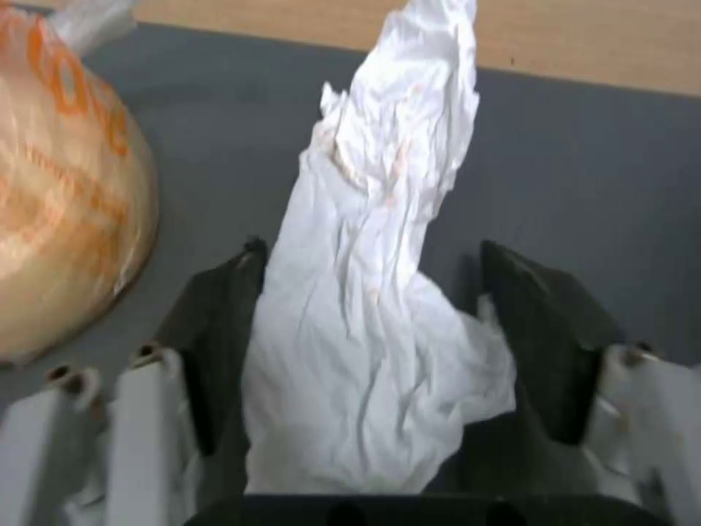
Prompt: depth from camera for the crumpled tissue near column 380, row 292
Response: 10.8 cm

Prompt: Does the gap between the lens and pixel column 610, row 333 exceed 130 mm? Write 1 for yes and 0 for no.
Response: 0

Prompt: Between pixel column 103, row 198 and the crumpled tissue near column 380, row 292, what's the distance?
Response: 8.7 cm

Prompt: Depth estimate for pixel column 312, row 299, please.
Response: 10.7 cm

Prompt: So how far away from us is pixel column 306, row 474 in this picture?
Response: 9.0 cm

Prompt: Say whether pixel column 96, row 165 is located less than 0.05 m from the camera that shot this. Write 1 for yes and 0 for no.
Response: 0

